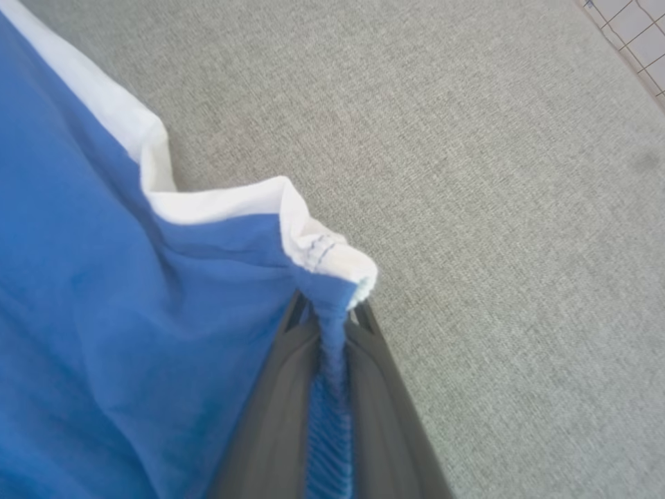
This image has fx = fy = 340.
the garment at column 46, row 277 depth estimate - 10.4 cm
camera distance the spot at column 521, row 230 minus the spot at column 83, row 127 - 3.2 cm
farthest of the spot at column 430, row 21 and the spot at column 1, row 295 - the spot at column 430, row 21
